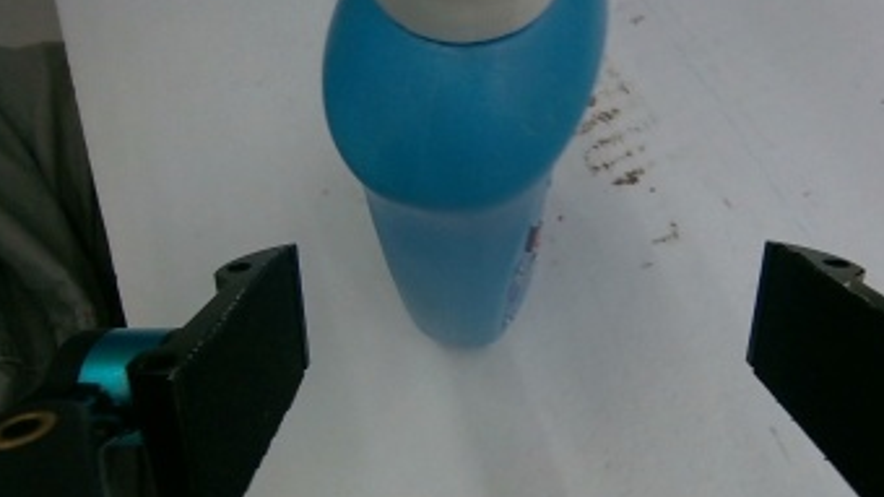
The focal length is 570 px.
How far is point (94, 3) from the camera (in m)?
0.31
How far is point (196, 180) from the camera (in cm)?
27.5
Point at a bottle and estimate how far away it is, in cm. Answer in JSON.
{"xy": [466, 37], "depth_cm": 9.1}
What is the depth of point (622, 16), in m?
0.30
